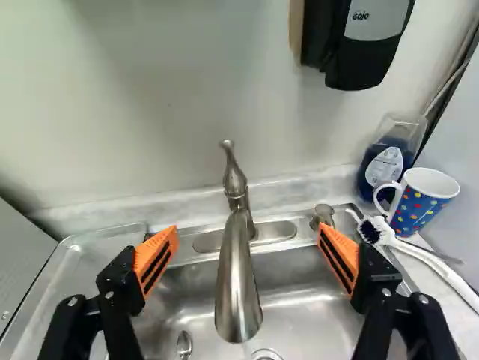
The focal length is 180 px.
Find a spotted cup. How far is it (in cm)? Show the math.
Location: (424, 203)
Edge pixels: (403, 175), (432, 217)
Apparent size = √((432 − 403)² + (217 − 175)²) = 51 px
Real size ≈ 9.9 cm
Depth = focal length × real size ÷ apparent size = 180 × 9.9 ÷ 51 = 34.9 cm
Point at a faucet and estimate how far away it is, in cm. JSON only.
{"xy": [238, 288], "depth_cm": 18.3}
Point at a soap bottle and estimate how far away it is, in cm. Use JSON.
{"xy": [389, 159], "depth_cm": 37.4}
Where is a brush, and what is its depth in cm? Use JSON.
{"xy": [408, 251], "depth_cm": 36.5}
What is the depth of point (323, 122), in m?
0.392
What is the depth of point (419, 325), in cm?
9.3
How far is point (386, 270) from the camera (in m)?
0.110
